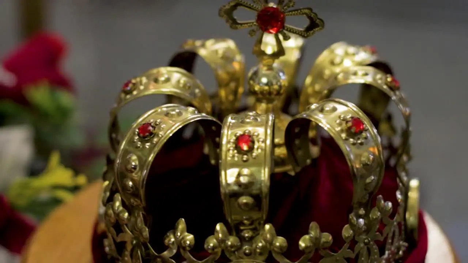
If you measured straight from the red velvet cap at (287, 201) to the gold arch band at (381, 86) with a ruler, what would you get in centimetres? roughly 8.9 cm
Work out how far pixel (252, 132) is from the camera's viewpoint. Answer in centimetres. Its depth is about 42.9 cm.
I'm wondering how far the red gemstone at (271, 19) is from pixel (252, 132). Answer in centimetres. Best guess: 6.8 cm.
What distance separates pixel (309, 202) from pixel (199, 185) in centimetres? roughly 6.8 cm
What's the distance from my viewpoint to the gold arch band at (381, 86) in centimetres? Depth: 48.5 cm.
